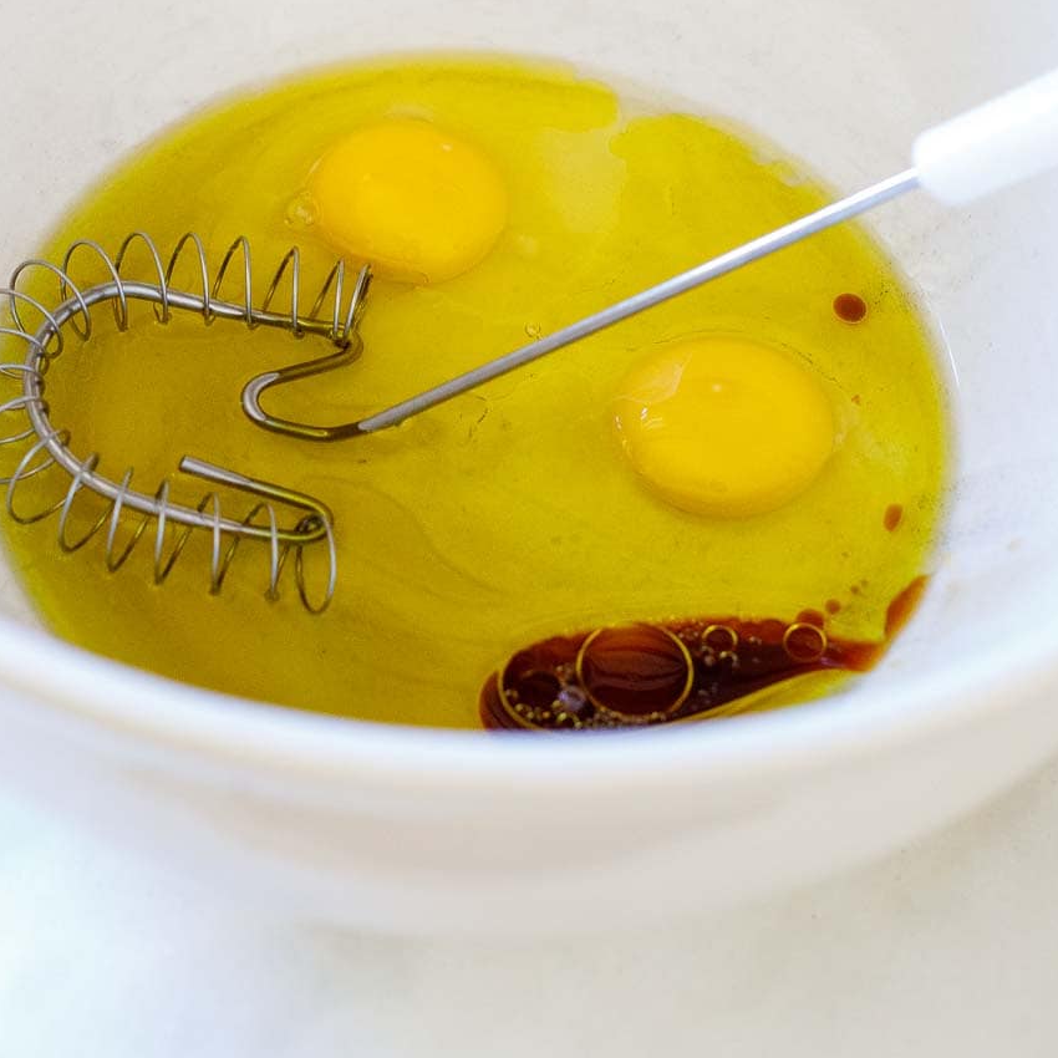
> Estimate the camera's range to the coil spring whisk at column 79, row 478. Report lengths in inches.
~21.3 inches.
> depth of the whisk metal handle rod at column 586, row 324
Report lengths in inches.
~21.5 inches.
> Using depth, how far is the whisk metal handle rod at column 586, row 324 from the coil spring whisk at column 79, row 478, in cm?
~7.9 centimetres.
